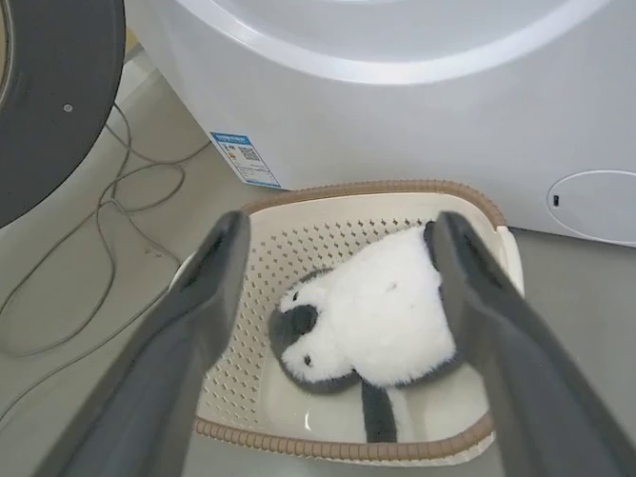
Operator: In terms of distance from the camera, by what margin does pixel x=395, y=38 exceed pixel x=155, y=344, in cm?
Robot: About 30.8 centimeters.
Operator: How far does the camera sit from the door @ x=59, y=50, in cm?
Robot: About 41.0 centimeters.
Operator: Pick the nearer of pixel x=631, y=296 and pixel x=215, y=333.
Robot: Pixel x=215, y=333.
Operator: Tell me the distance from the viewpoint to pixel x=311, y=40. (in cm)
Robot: About 42.9 centimeters.
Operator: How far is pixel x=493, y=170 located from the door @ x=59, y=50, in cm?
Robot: About 41.9 centimeters.
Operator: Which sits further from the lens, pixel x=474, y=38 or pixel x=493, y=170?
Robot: Pixel x=493, y=170.
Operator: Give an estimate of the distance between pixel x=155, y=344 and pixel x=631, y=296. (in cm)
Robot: About 51.5 centimeters.
